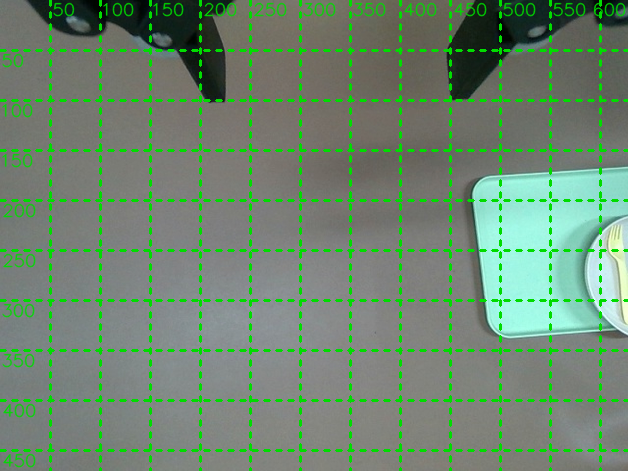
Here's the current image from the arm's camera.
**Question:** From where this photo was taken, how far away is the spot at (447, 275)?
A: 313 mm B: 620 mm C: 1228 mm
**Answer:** B

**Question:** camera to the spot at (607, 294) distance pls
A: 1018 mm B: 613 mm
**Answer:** B

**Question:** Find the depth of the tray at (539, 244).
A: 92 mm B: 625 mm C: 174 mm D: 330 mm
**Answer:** B

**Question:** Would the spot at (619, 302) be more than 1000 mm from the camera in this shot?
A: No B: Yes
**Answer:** A

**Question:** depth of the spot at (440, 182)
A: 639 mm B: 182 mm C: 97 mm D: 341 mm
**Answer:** A

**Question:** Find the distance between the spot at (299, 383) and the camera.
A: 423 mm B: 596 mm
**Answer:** B

